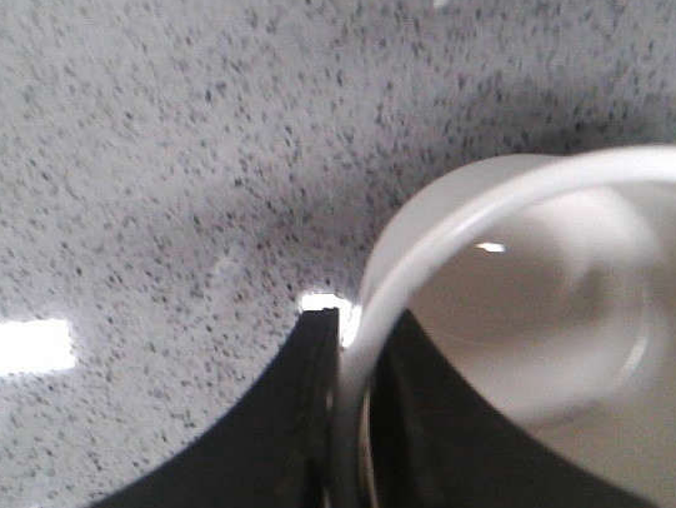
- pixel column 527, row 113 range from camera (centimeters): 17.4
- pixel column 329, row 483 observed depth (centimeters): 9.8
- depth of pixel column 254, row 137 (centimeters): 19.1
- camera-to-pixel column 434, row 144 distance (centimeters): 18.1
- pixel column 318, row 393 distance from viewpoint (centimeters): 9.0
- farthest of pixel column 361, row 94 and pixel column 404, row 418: pixel column 361, row 94
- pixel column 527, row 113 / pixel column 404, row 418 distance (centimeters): 12.0
